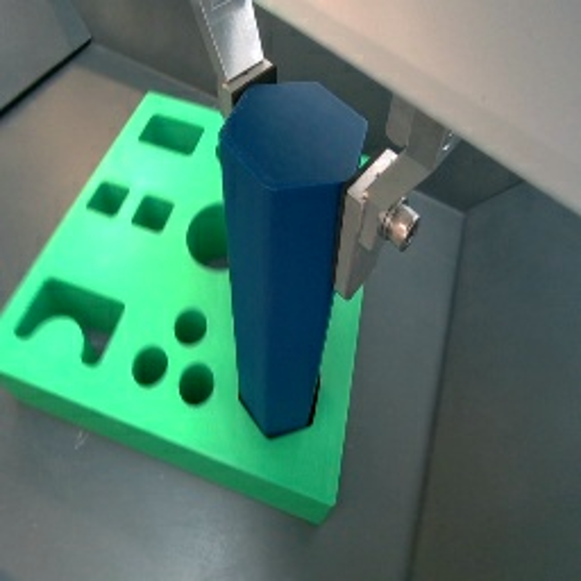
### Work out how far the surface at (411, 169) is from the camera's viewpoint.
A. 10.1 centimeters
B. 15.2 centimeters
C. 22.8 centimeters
A.

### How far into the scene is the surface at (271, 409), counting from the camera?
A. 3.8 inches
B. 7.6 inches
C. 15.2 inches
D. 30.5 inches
B.

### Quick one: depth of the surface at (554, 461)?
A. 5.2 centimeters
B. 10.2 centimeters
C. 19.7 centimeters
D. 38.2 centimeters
C.

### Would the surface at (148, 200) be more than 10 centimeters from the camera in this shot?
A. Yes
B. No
A.

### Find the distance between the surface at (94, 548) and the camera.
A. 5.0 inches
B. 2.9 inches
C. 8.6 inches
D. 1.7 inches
C.

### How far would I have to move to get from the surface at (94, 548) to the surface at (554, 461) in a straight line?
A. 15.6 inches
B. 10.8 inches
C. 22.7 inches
B.

